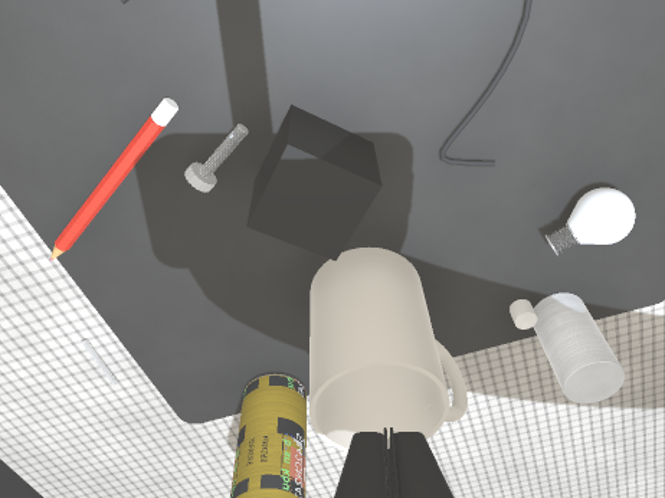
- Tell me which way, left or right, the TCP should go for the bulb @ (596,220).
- Confirmed: right.
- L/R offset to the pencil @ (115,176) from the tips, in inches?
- I'd say 6.0 in to the left.
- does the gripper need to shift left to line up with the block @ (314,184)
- yes
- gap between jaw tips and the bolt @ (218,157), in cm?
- 25.4 cm.
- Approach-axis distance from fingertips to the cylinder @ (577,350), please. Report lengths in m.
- About 0.206 m, forward only.
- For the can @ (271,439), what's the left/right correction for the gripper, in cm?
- It comes to 6.7 cm to the left.
